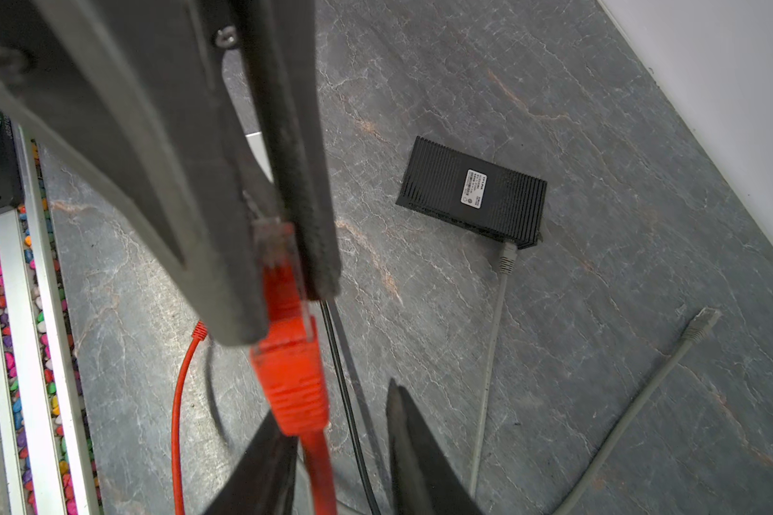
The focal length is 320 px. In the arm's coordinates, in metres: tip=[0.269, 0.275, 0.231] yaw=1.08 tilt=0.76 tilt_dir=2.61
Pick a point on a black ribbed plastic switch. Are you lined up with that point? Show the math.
Black ribbed plastic switch: pixel (457, 187)
Going straight down, the gripper lands at: (339, 405)
Offset right in the picture ≈ 0.127 m
Offset up in the picture ≈ 0.144 m
Picture right, in the arm's axes = (cos(yaw), sin(yaw)) = (cos(1.08), sin(1.08)) = (0.471, 0.882)
Picture up, in the arm's axes = (-sin(yaw), cos(yaw)) = (-0.882, 0.471)
Move = offset right × picture right + offset up × picture up = 0.127 × (0.471, 0.882) + 0.144 × (-0.882, 0.471) = (-0.067, 0.180) m
New position = tip + move = (0.269, 0.275) + (-0.067, 0.180) = (0.202, 0.455) m
Distance to move = √((-0.067)² + 0.180²) = 0.192 m
Lined up (within 0.02 m)? 0.192 ≥ 0.02, so no
